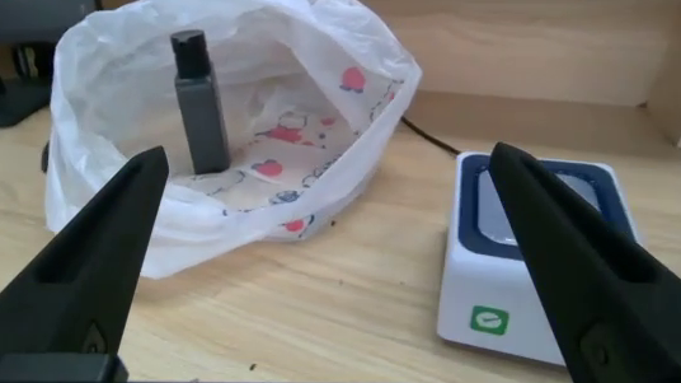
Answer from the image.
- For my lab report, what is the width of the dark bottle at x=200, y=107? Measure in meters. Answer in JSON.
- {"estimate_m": 0.036}
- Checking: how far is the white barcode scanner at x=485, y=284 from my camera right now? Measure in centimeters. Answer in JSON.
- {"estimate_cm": 21.6}
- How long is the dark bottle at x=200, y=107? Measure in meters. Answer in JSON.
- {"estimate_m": 0.134}
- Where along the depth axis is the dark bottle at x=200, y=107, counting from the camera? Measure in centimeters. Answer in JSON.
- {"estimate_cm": 38.5}
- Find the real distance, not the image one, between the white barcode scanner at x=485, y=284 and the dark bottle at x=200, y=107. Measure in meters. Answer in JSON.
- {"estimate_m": 0.280}
